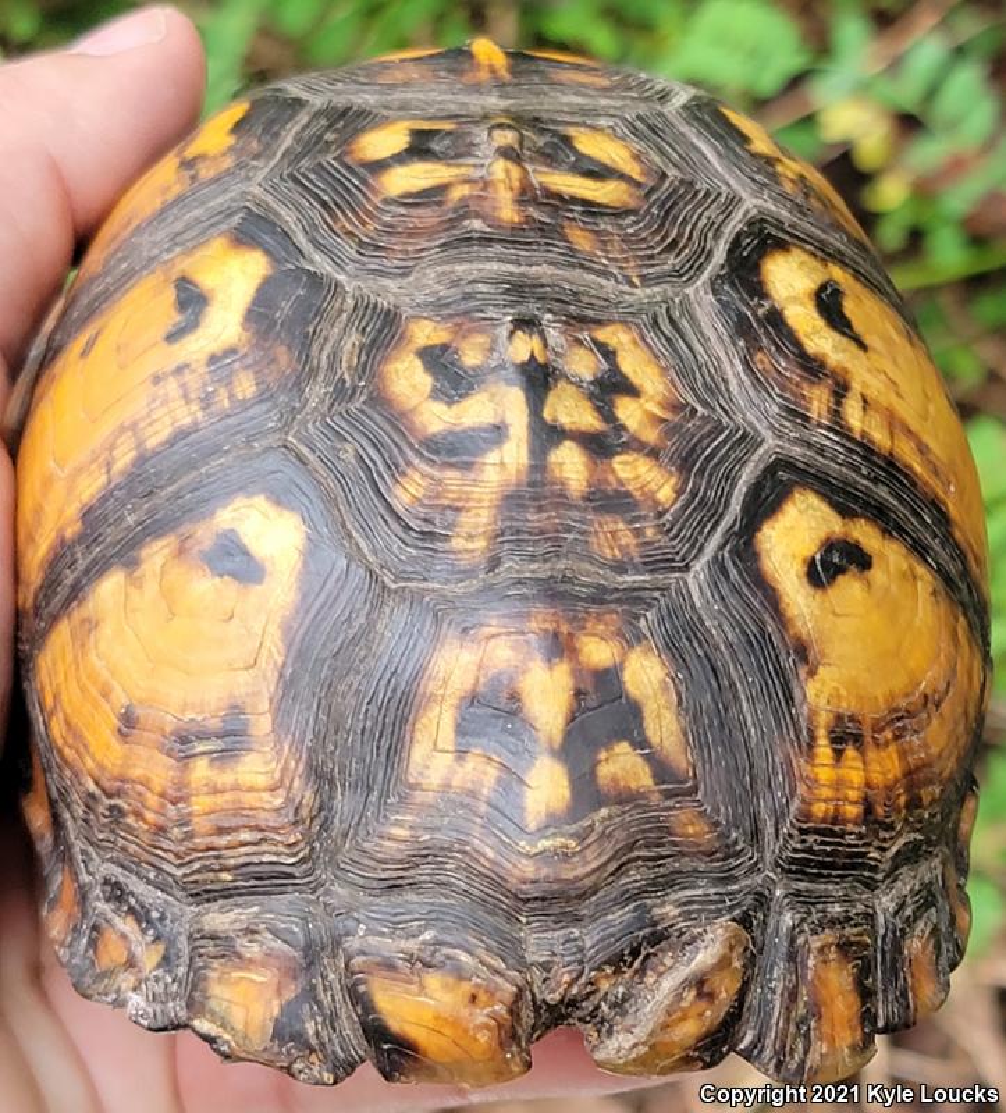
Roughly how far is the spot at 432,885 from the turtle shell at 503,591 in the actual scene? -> roughly 0.031 m
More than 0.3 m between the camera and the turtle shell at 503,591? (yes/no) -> no
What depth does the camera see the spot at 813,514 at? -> roughly 0.202 m
